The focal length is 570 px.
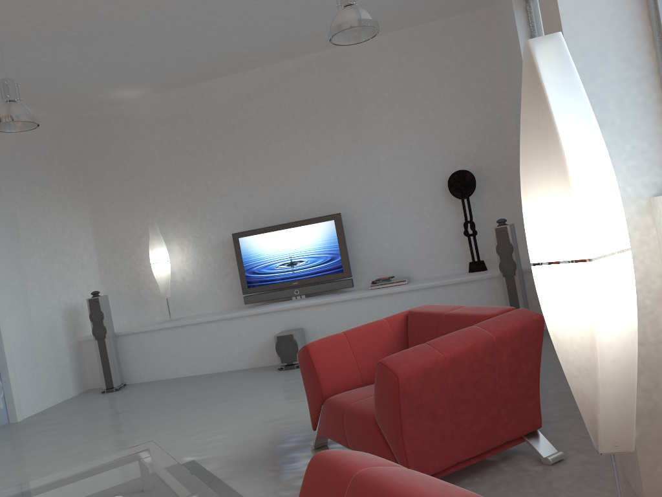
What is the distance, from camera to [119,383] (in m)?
6.71

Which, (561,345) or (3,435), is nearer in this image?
(561,345)

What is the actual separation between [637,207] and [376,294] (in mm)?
4063

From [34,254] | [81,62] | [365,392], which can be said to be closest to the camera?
[365,392]

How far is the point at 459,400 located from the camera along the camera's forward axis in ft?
8.78

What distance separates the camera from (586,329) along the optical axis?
5.92 ft

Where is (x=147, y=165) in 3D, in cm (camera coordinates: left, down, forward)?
(237, -106, 740)

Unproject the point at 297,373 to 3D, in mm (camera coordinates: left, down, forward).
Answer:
(340, 1271, 5854)

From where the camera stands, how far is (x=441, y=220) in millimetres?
6571

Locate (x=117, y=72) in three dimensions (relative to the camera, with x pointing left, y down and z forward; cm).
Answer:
(234, -193, 630)

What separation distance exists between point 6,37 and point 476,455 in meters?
5.04

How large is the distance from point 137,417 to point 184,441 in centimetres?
121

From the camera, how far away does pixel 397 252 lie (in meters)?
6.71

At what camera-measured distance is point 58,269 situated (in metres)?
6.91

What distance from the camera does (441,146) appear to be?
6530 millimetres

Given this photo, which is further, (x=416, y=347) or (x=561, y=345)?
(x=416, y=347)

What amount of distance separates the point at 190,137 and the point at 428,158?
3.00 metres

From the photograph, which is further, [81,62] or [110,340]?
[110,340]

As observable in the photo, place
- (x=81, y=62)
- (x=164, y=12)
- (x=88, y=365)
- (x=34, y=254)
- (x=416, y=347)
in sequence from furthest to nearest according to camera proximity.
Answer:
(x=88, y=365)
(x=34, y=254)
(x=81, y=62)
(x=164, y=12)
(x=416, y=347)

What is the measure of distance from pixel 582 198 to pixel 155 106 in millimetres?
6552

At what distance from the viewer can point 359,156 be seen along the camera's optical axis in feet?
22.2

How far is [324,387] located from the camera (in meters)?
3.29

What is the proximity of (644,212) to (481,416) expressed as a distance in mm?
1189
